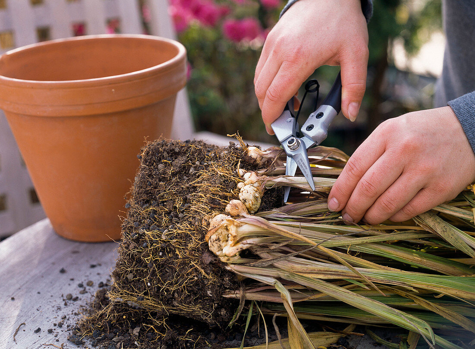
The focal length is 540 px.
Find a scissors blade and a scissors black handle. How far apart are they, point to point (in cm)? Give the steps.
Scissors blade: at (289, 173), depth ≈ 45.8 cm
Scissors black handle: at (335, 95), depth ≈ 46.6 cm
Offset in the image plane ≈ 7.9 cm
Depth offset = 46.6 − 45.8 = 0.8 cm
Straight-line distance = √(offset in the image plane² + depth offset²) = √(7.9² + 0.8²) = 7.9 cm
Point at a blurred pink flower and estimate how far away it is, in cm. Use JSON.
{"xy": [242, 29], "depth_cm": 99.4}
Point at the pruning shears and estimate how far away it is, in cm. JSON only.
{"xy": [307, 130], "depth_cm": 46.2}
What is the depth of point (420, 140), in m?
0.393
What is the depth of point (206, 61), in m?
1.089
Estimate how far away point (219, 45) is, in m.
1.088
